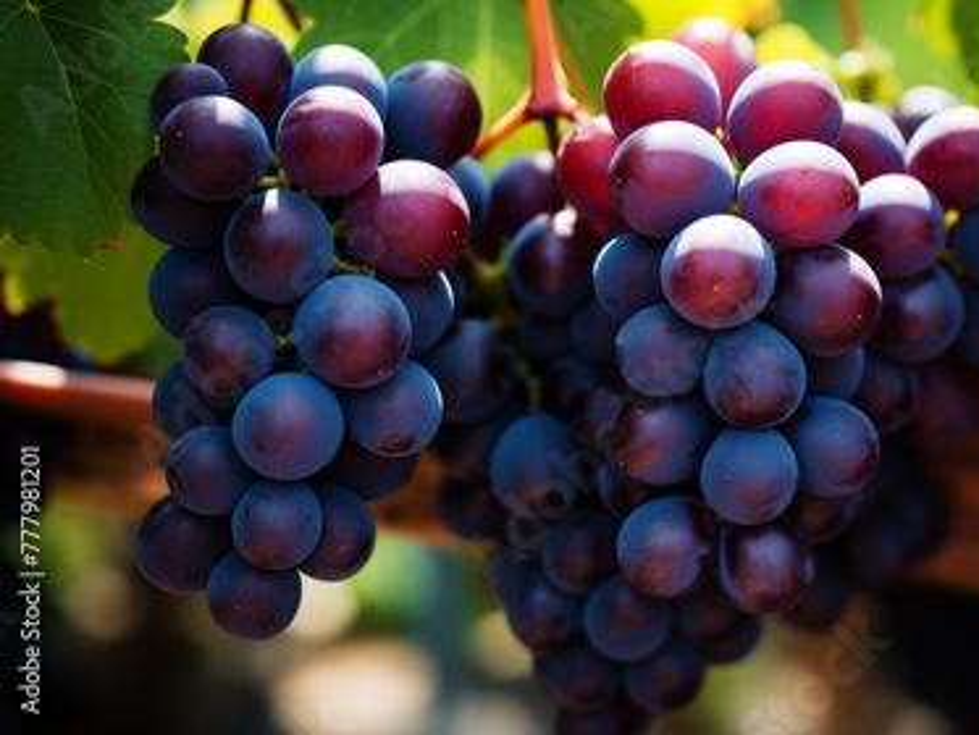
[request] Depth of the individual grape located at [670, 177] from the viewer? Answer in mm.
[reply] 343 mm
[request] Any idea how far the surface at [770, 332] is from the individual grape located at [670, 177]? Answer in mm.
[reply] 30 mm
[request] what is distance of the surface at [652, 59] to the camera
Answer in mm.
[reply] 355 mm
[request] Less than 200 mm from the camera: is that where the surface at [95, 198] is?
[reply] no
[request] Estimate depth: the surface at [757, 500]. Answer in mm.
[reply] 342 mm
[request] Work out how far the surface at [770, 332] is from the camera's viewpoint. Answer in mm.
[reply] 344 mm
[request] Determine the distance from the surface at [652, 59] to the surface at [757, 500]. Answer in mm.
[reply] 76 mm
